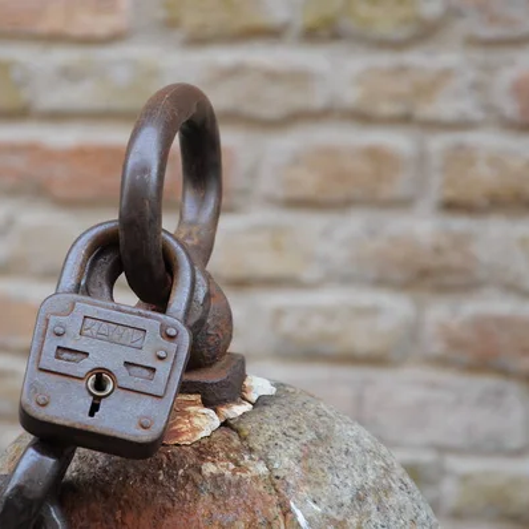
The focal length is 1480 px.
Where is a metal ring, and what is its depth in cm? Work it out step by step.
Location: (150, 188)
Edges: (148, 302), (185, 84)
Size in pixels = √((185 − 148)² + (302 − 84)²) = 221 px
Physical size ≈ 10.9 cm
Depth = focal length × physical size ÷ size in pixels = 1480 × 10.9 ÷ 221 = 73.0 cm
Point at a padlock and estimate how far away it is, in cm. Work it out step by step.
Location: (105, 359)
Edges: (84, 444), (164, 234)
Size in pixels = √((164 − 84)² + (444 − 234)²) = 225 px
Physical size ≈ 10.5 cm
Depth = focal length × physical size ÷ size in pixels = 1480 × 10.5 ÷ 225 = 69.1 cm
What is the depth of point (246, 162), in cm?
154.3
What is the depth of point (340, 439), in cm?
79.7
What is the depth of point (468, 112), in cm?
153.8
